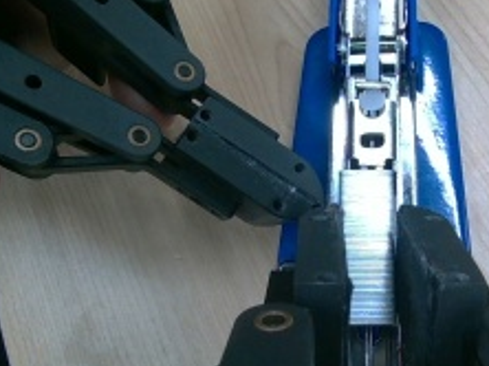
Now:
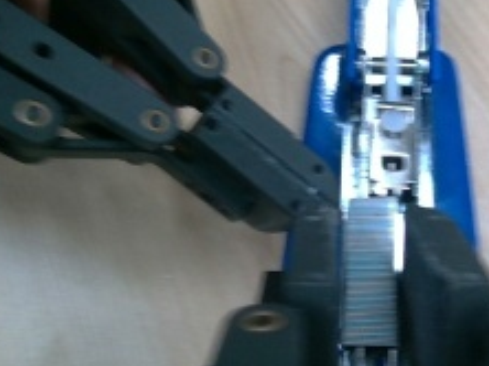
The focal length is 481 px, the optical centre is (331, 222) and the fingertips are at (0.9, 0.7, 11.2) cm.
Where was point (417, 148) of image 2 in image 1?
[396, 124]
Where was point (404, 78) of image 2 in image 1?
[384, 56]
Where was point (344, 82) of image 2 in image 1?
[329, 65]
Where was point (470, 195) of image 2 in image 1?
[459, 167]
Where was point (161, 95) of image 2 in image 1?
[153, 106]
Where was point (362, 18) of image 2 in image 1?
[343, 1]
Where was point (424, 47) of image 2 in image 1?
[402, 24]
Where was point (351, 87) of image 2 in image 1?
[336, 68]
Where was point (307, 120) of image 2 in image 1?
[299, 102]
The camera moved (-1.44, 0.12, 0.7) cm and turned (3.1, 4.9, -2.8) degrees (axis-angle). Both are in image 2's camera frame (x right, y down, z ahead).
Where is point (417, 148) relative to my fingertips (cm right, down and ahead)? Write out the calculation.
Same point in image 1: (396, 124)
Lens distortion: small
Without the rotation = (396, 124) rotated by (-3.1, -4.9, 2.8) degrees = (358, 154)
Shift in x = 358 − 417 = -59 px
Pixels from centre = 358 − 331 = 27 px
Depth = (focal length × move right − pixels from centre × move ahead) ÷ shift = (481 × (-1.44) − 27 × 0.7) ÷ (-59) = (-692.64 − 18.9) ÷ (-59) = -711.54 ÷ (-59) = 12.1 cm
Right of the camera = (x − centre x) × depth ÷ focal length = (417 − 331) × 12.1 ÷ 481 = 2.2 cm
Down from the camera = (y − centre y) × depth ÷ focal length = (148 − 222) × 12.1 ÷ 481 = -1.9 cm
From the fingertips = (right, down, depth) − fingertips = (2.2, -1.9, 12.1) − (0.9, 0.7, 11.2) = (1.3, -2.6, 0.9) cm
Between the fingers? no
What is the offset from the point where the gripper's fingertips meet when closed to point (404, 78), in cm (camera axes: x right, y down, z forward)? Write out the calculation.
Same point in image 1: (384, 56)
Lens distortion: small
Without the rotation = (384, 56) rotated by (-3.1, -4.9, 2.8) degrees = (349, 87)
Shift in x = 349 − 404 = -55 px
Pixels from centre = 349 − 331 = 18 px
Depth = (focal length × move right − pixels from centre × move ahead) ÷ shift = (481 × (-1.44) − 18 × 0.7) ÷ (-55) = (-692.64 − 12.6) ÷ (-55) = -705.24 ÷ (-55) = 12.8 cm
Right of the camera = (x − centre x) × depth ÷ focal length = (404 − 331) × 12.8 ÷ 481 = 1.9 cm
Down from the camera = (y − centre y) × depth ÷ focal length = (78 − 222) × 12.8 ÷ 481 = -3.8 cm
From the fingertips = (right, down, depth) − fingertips = (1.9, -3.8, 12.8) − (0.9, 0.7, 11.2) = (1.0, -4.5, 1.6) cm
Between the fingers? no
